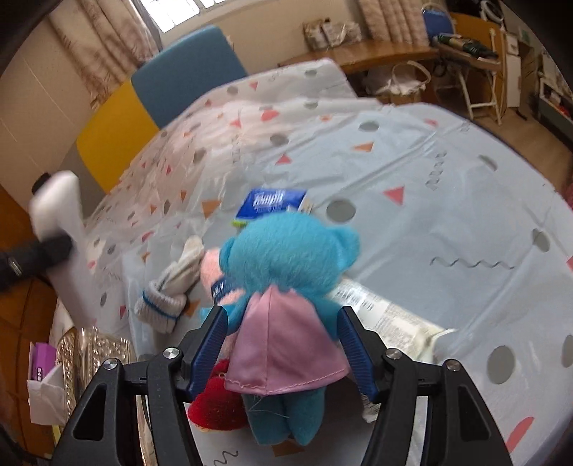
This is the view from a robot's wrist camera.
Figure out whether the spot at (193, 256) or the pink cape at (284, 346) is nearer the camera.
the pink cape at (284, 346)
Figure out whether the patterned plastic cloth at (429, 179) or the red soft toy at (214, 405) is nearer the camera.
the red soft toy
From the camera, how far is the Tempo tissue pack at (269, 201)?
~23 centimeters
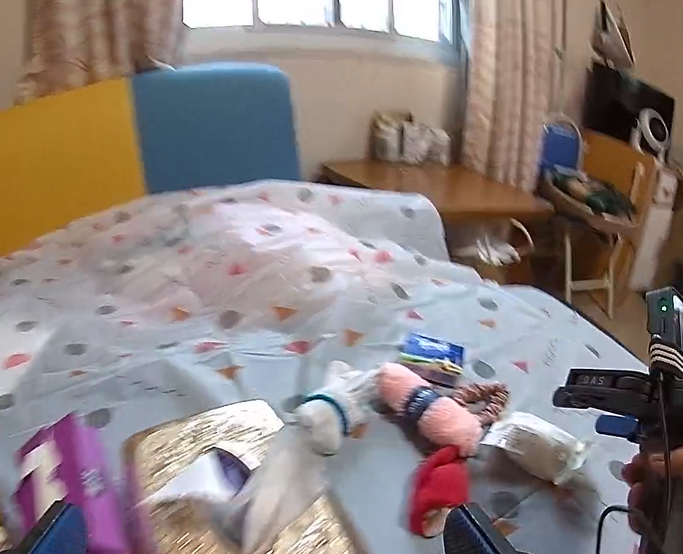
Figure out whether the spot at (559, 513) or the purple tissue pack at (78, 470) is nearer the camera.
the purple tissue pack at (78, 470)
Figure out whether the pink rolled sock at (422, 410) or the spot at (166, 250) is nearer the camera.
the pink rolled sock at (422, 410)
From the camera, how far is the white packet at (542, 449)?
~37 centimeters
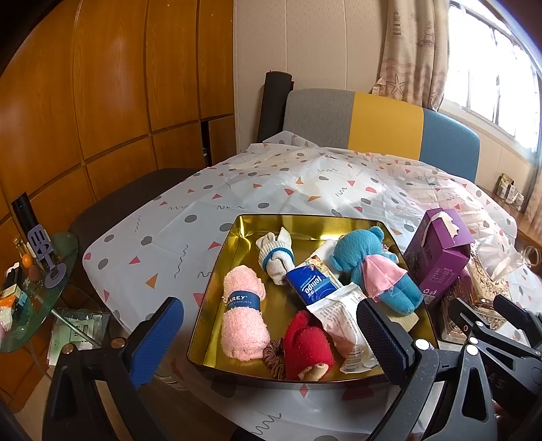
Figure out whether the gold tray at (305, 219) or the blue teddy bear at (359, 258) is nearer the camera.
the blue teddy bear
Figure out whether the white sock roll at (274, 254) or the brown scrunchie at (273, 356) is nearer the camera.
the brown scrunchie
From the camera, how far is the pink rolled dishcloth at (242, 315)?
~22 centimeters
